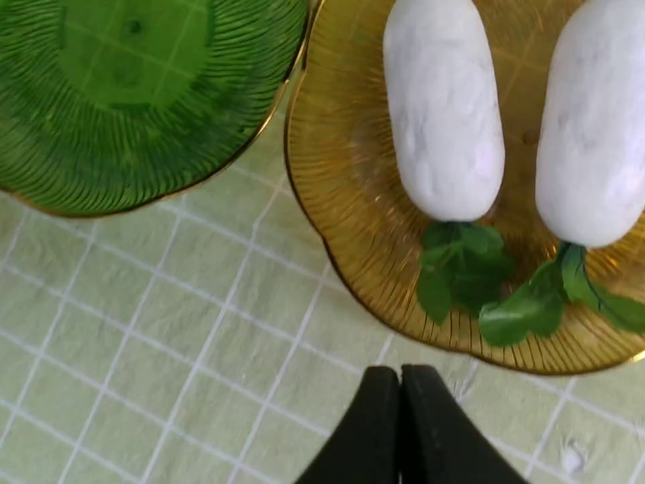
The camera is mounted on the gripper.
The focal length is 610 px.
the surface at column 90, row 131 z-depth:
386 millimetres
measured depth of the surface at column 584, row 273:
284 millimetres
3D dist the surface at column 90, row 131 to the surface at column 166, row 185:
77 millimetres
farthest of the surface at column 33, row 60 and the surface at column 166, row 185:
the surface at column 33, row 60
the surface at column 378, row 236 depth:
323 millimetres
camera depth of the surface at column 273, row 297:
348 millimetres
